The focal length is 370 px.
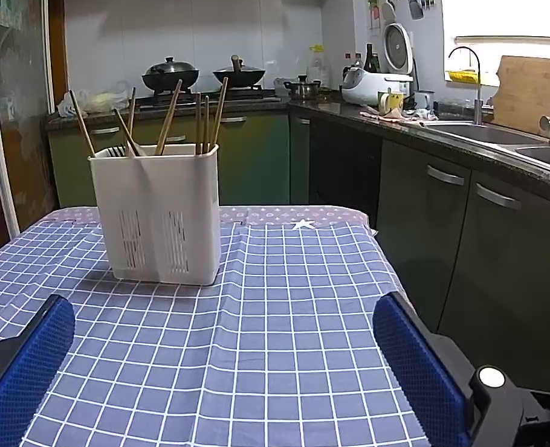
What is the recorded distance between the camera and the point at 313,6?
88.93 inches

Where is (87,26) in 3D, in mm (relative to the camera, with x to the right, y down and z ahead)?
(-1140, -1234, 1880)

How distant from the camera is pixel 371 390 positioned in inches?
11.12

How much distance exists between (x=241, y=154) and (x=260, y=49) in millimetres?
851

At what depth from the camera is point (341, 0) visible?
200.0 centimetres

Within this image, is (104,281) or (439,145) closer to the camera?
(104,281)

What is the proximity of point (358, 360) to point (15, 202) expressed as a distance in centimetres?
145.9

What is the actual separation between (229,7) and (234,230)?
6.827 feet

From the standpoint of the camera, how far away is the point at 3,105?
1128 millimetres

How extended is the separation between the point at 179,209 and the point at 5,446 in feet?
1.129

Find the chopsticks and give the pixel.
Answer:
[168, 118]

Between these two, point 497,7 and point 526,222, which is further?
point 497,7

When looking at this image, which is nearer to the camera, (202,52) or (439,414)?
(439,414)

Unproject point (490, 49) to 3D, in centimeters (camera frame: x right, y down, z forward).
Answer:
(91.7, -67.9, 122.3)

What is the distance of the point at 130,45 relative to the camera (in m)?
2.006

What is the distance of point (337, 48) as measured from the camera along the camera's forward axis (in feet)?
7.197

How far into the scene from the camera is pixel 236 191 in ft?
6.607

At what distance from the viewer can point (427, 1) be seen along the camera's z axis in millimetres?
1438
